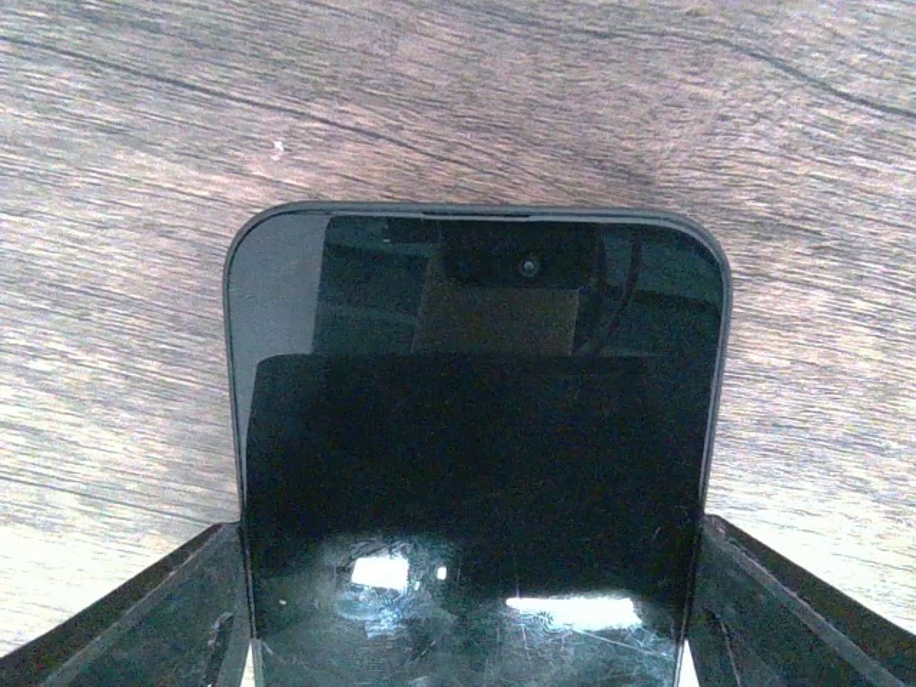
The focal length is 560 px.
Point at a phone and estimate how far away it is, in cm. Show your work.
Pixel: (475, 390)
Endpoints: (236, 445), (710, 445)
Size in pixels = 710 − 236 = 474 px
Real size ≈ 7.2 cm
Depth = focal length × real size ÷ size in pixels = 560 × 7.2 ÷ 474 = 8.5 cm
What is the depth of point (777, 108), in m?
0.081
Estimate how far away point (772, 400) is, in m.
0.091
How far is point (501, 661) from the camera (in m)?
0.091
